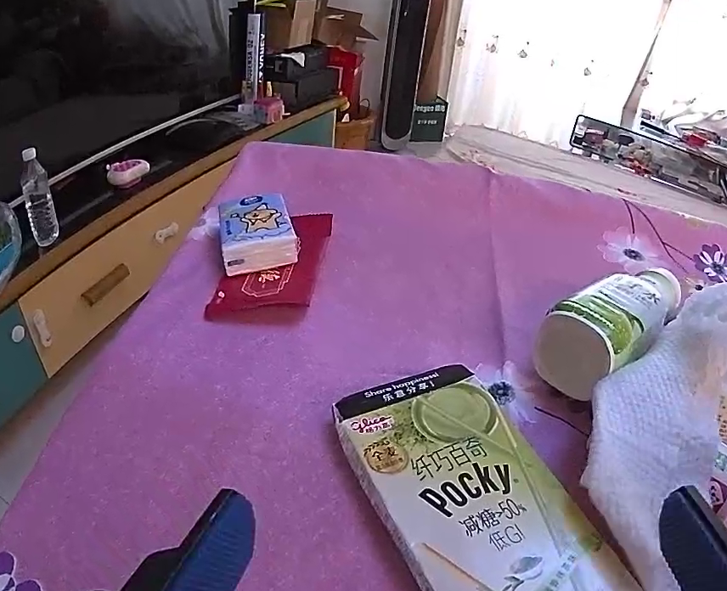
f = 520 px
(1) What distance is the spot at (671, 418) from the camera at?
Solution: Approximately 21.0 centimetres.
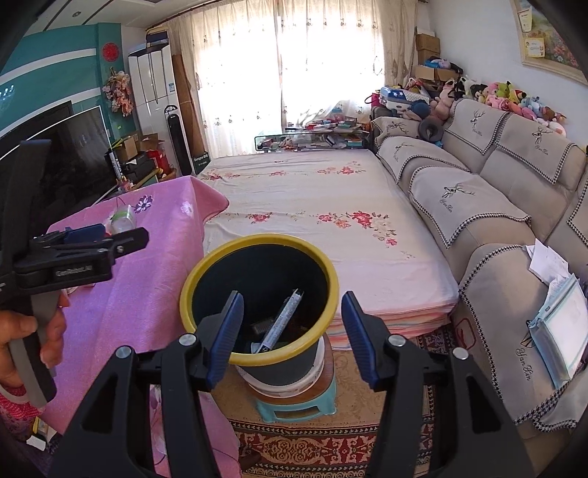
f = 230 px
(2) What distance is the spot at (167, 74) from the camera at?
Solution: Approximately 173.9 centimetres.
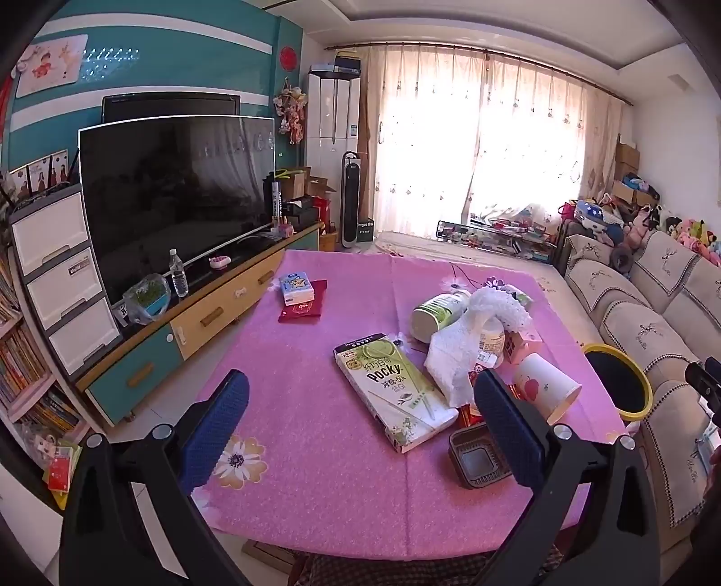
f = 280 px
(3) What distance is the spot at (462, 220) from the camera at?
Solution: Approximately 279.8 centimetres.
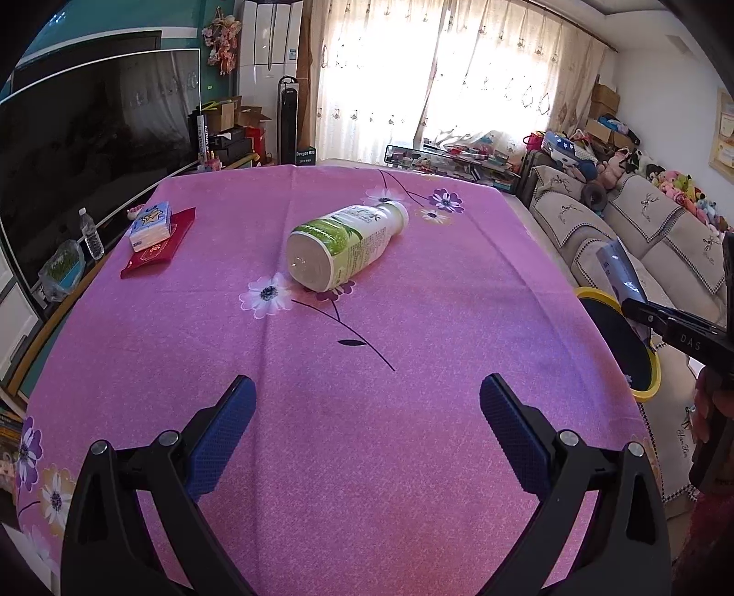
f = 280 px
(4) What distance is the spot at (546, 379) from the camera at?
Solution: Approximately 19.8 centimetres.
